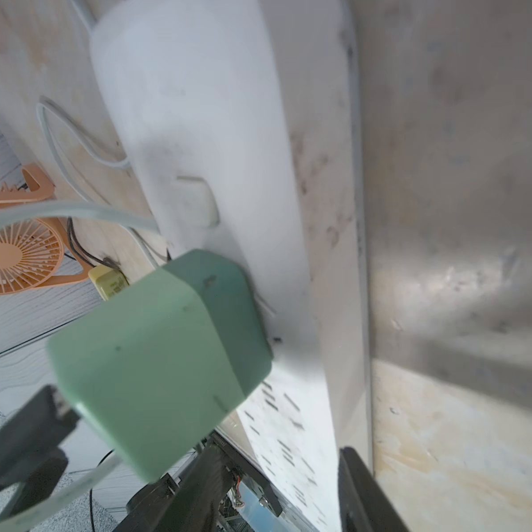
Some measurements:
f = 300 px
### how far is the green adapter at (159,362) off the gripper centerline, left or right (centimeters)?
Should be 2.8 centimeters left.

